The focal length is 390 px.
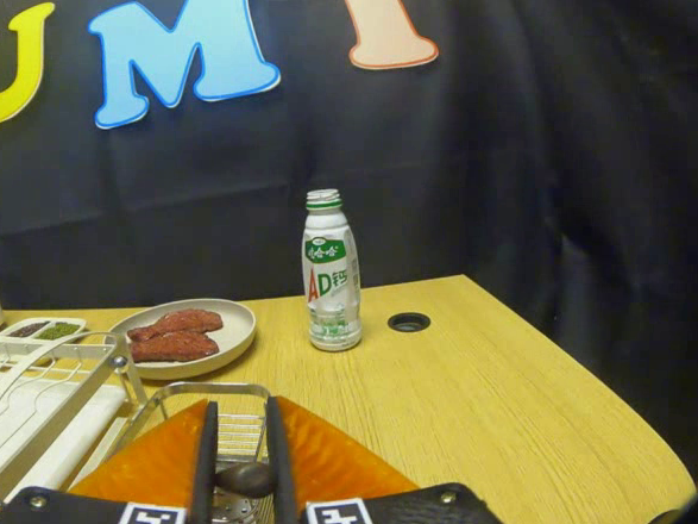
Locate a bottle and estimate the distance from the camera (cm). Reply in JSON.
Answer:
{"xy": [332, 274], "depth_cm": 39.9}

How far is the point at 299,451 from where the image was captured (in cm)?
10.5

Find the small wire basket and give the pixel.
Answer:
[231, 456]

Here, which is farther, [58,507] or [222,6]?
[222,6]

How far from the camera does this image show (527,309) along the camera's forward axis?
2.435 feet

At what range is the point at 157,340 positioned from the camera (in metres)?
0.42

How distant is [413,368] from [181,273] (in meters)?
0.43

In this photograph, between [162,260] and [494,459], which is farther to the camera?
[162,260]

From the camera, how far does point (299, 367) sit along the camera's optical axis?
39.8 centimetres

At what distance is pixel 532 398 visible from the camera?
304mm

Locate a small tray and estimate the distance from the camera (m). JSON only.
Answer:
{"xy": [43, 329], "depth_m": 0.452}

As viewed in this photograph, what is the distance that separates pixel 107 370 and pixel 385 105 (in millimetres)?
586

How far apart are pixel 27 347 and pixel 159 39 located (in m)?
0.60

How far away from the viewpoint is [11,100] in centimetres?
48.5

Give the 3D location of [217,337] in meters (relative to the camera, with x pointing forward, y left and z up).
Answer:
(0.471, 0.165, -0.113)

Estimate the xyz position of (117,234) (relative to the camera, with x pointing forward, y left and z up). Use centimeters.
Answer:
(58.5, 39.6, 5.5)

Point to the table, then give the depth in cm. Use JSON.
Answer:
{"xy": [491, 416], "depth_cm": 29.0}

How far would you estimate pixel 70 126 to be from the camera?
1.728ft

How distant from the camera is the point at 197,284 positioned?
622mm

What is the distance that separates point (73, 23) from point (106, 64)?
16.2cm

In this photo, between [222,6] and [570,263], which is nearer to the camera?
[222,6]
